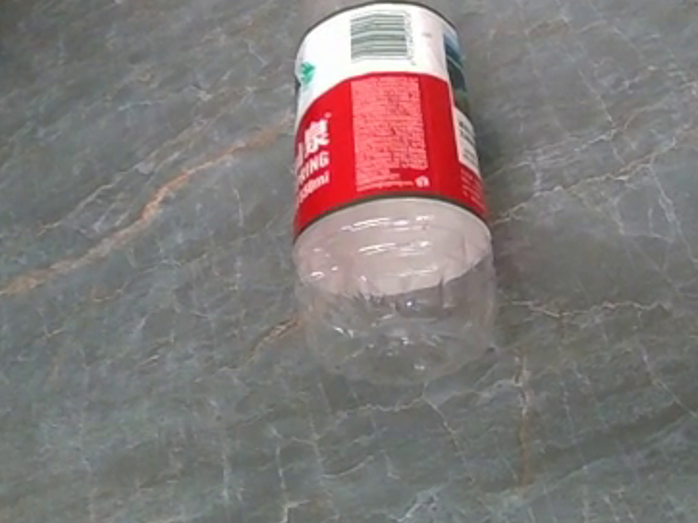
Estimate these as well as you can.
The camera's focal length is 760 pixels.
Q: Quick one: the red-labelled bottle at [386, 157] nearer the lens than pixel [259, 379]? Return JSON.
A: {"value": true}
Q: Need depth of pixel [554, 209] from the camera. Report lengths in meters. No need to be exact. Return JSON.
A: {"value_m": 0.27}
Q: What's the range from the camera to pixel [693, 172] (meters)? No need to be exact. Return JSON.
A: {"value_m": 0.25}
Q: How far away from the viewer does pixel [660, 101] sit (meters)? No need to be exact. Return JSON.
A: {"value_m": 0.27}
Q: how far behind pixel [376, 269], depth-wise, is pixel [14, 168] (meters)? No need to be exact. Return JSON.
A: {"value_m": 0.19}
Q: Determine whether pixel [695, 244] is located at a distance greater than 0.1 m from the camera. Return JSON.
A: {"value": true}
